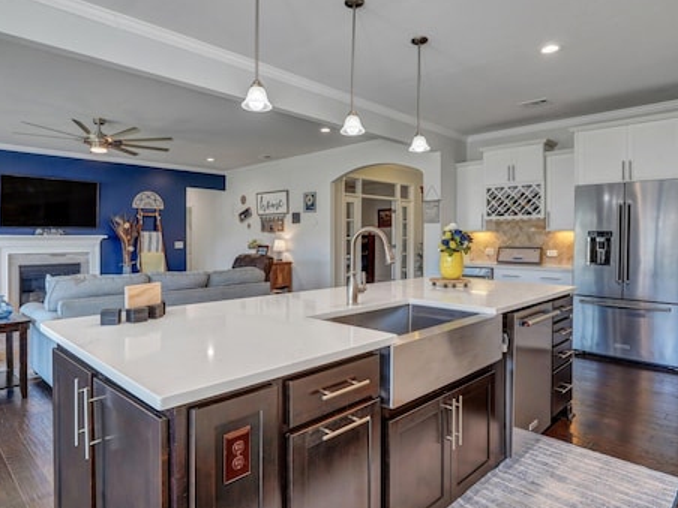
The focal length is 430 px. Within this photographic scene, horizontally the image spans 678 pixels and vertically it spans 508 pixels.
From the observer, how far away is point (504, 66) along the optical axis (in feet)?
12.1

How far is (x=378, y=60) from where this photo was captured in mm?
3523

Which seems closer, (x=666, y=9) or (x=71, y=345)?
(x=71, y=345)

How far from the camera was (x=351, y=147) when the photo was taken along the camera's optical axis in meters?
6.65

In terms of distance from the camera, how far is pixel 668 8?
280 cm

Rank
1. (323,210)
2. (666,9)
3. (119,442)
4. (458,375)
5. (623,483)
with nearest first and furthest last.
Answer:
(119,442), (458,375), (623,483), (666,9), (323,210)

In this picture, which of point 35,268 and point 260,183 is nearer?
point 35,268

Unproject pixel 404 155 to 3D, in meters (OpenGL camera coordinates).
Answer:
(0.89, 1.39, -5.98)

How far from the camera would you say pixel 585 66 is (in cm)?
373

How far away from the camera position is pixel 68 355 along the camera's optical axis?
1.52 metres

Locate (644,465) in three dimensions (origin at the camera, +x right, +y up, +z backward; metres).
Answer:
(1.67, -1.16, -2.50)

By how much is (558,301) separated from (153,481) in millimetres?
2711

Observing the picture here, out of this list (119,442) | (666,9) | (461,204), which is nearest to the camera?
(119,442)

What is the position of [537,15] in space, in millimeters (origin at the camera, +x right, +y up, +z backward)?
(1303, 1577, -2847)

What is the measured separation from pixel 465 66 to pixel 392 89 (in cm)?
78

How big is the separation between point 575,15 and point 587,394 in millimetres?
2816

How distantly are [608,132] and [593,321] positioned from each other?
1954 millimetres

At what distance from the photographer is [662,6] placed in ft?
9.10

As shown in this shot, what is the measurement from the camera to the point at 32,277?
669cm

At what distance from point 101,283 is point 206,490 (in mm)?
2805

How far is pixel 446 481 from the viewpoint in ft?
6.35

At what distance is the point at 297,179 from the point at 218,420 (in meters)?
6.64

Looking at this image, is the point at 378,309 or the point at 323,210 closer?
the point at 378,309
